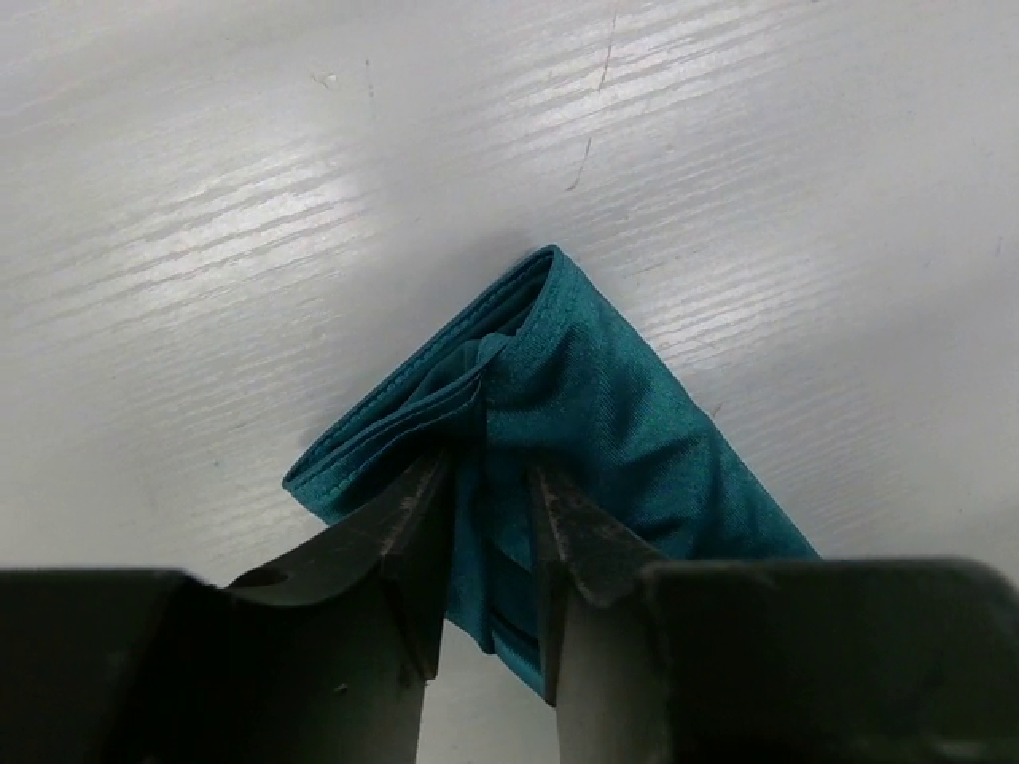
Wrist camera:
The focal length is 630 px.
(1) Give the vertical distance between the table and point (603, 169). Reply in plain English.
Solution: Its height is 0.0 centimetres.
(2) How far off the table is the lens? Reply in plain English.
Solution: It's 14.8 centimetres up.
